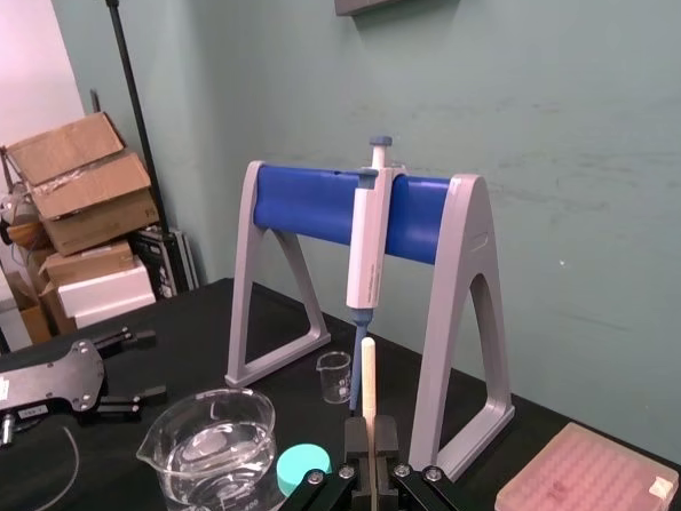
**What distance is pixel 610,174 from the camera at, in millimetres? A rough figure will do.**
618 mm.

**From this vantage point, how far off is pixel 247,469, in millimetres? A rough figure will do.**
304 mm.

**please estimate depth for pixel 651,298
Measure in millimetres. A rough figure will do.**
622 mm.

**For this photo, is pixel 18,450 or pixel 103,98 closer to the camera?**
Pixel 18,450.

**At what distance from the camera does pixel 277,194 appear, in millimetres? A rough figure will do.**
504 mm.

**depth of pixel 503,214
Measure in millimetres. A rough figure will do.**
759 mm.

**If you stretched a string from pixel 277,194 straight to pixel 610,174, how long would it be, in millimetres? A rough figure will do.**
459 mm.

